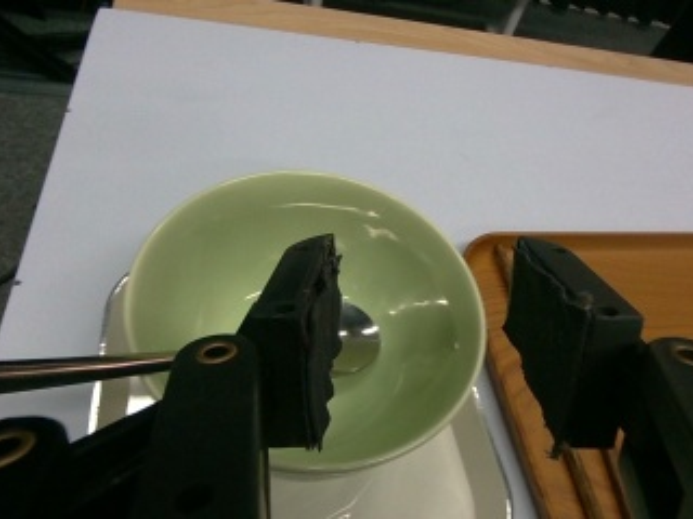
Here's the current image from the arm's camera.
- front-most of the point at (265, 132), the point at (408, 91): the point at (265, 132)
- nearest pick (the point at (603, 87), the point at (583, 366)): the point at (583, 366)
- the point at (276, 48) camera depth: 37.2 centimetres
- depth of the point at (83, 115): 28.7 centimetres
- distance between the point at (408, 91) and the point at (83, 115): 22.7 centimetres
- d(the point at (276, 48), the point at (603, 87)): 31.9 centimetres
